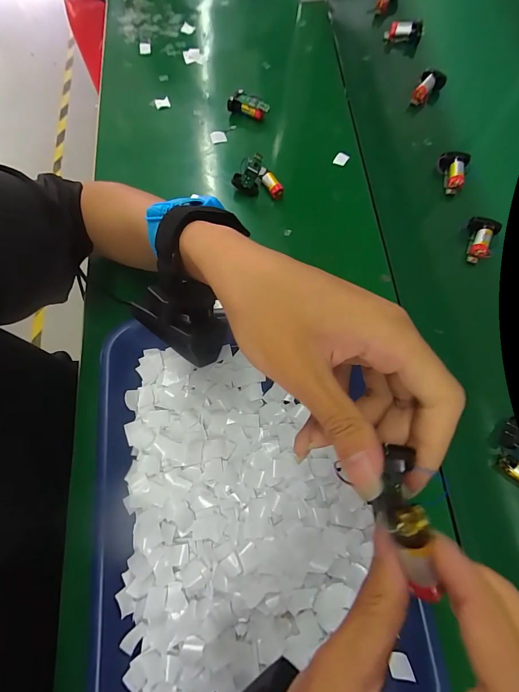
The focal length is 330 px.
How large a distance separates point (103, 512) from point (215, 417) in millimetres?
120

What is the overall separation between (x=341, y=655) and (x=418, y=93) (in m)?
0.588

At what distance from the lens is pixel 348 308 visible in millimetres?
140

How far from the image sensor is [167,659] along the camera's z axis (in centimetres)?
25.3

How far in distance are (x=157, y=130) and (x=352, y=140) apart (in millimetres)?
258

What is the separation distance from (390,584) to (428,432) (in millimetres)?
62

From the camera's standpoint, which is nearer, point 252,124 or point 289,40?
point 252,124

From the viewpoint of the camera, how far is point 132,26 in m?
0.507

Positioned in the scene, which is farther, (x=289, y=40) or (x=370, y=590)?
(x=289, y=40)

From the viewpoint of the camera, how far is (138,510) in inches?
11.24

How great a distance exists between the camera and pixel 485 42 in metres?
0.625

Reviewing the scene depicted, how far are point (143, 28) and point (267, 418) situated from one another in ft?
2.015

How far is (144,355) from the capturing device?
331mm

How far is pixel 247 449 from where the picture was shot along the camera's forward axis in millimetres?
301

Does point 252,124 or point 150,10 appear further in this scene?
point 150,10

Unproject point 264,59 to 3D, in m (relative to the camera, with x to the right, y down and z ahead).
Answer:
(0.007, -0.417, 0.479)

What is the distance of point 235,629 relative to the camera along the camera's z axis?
0.856 ft

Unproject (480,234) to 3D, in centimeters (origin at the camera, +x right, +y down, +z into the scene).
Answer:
(24.9, -12.6, 37.3)

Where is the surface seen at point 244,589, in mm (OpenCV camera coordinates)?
(-12, 192, 261)

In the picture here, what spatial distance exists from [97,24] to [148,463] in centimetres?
137.4

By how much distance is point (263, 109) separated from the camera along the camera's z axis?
0.435 meters

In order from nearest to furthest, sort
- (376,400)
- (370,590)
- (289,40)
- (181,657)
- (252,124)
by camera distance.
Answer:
(370,590)
(376,400)
(181,657)
(252,124)
(289,40)

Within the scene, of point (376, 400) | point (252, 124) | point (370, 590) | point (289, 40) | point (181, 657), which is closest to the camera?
point (370, 590)
